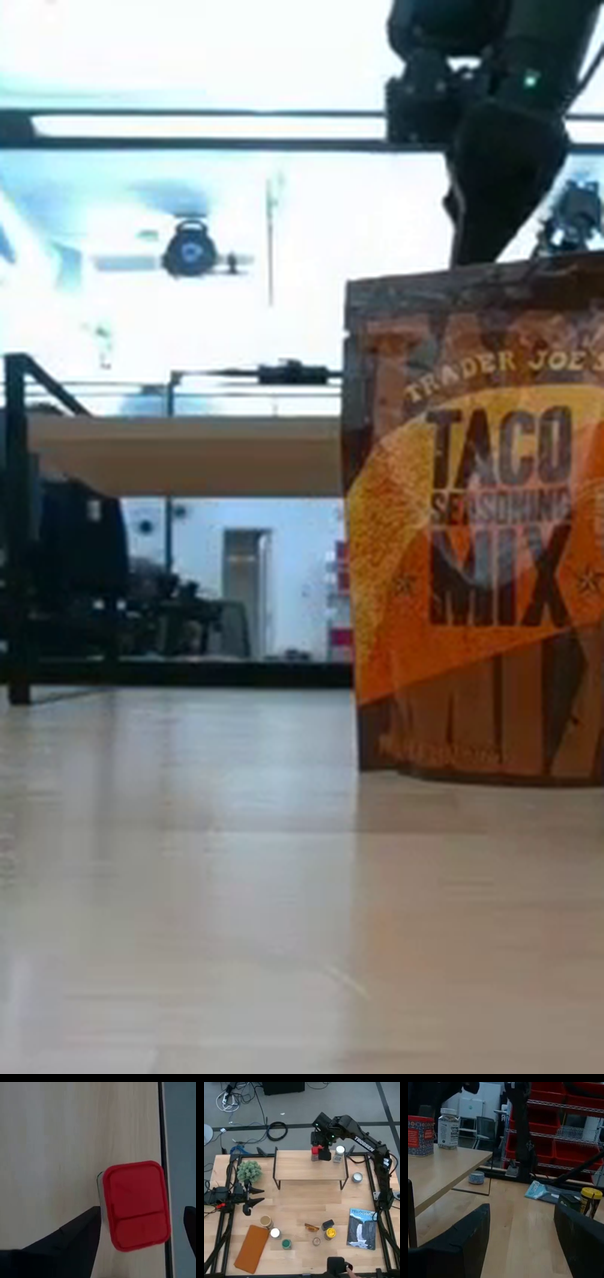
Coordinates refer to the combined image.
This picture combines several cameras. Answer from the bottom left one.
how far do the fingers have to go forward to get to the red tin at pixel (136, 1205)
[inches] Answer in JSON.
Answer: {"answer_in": 0.9}
